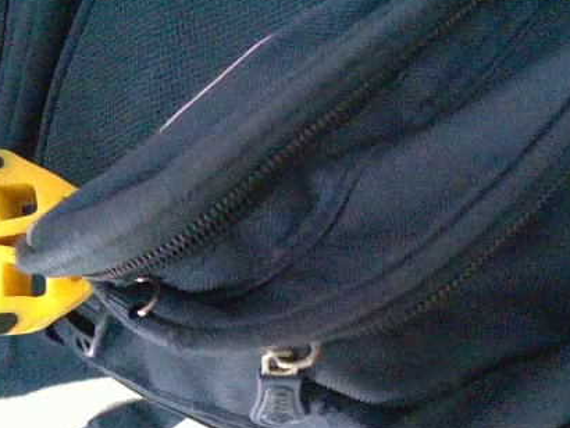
How long would a straight line from the point at (13,284) to the point at (78,254) be (mm)? No need to be exact.

38

So which is further, the point at (78,254) or the point at (9,298)?

point at (9,298)

For this image, determine the depth of the point at (88,416). Report lengths in mm. No need to be exact.

302

How far does the point at (13,284) lie from the point of view of this shot (mm)? No need to be exact.

158

Quick one: depth of the point at (412,385) (mm)? No need to be exact.

141

Relative to the camera, is the point at (52,32) nearer than the point at (68,250)? Answer yes or no.

No.

What's the length of the vector from the point at (52,32) to the point at (68,250) (mm)? No need to be exact.

146

